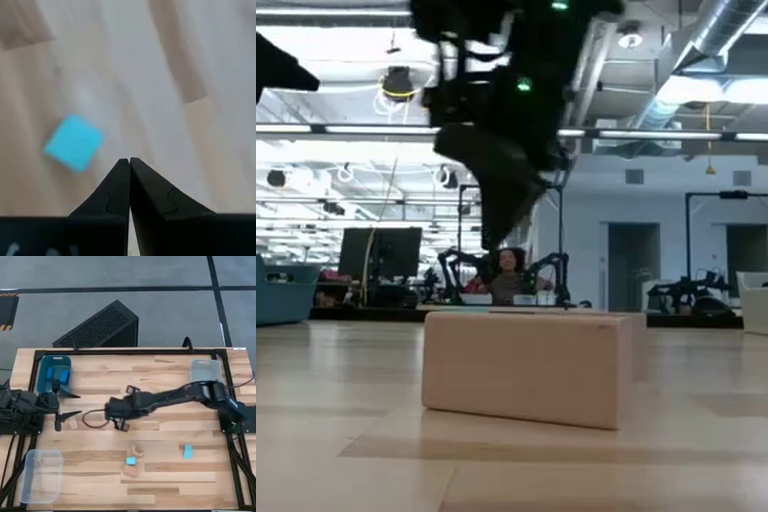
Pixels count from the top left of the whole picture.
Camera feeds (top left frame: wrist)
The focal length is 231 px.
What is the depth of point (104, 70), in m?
0.183
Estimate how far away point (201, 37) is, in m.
0.209
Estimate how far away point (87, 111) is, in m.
0.176
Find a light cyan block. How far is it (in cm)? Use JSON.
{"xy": [73, 144], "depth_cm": 16.9}
